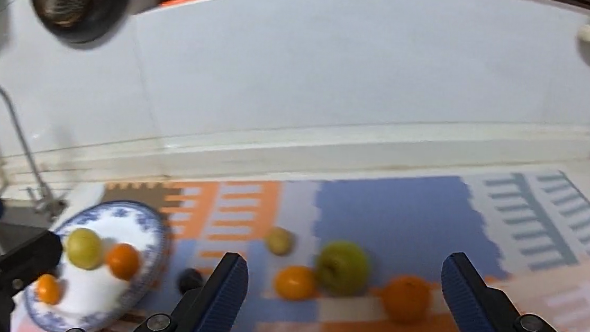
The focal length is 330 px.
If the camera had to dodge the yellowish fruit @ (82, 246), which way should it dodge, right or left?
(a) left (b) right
b
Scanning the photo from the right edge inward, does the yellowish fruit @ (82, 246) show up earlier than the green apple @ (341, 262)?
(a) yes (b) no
b
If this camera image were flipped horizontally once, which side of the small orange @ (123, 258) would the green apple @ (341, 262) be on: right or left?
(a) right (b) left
b
